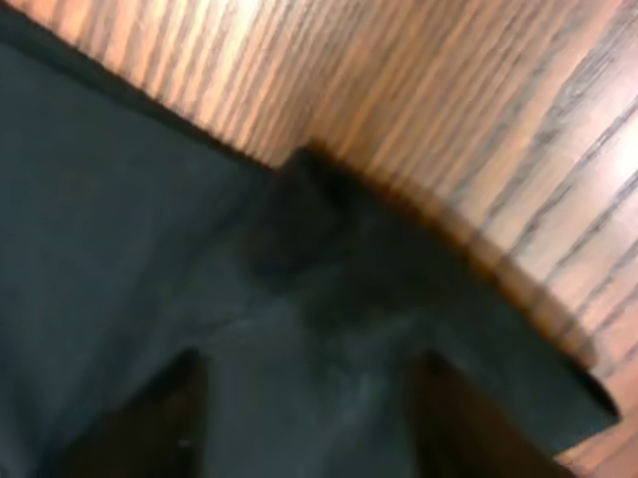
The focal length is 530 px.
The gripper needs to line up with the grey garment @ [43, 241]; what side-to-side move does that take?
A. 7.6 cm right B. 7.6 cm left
B. 7.6 cm left
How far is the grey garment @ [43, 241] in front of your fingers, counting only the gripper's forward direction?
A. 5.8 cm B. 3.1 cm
A. 5.8 cm
